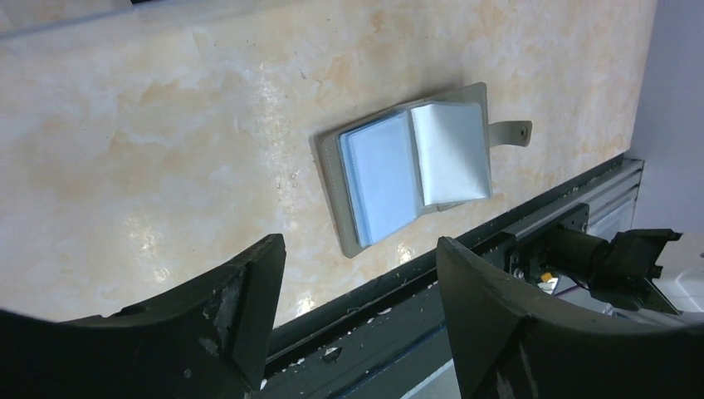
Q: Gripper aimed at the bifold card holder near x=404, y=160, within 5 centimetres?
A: No.
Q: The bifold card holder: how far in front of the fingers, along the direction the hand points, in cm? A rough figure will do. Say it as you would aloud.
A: Thirteen centimetres.
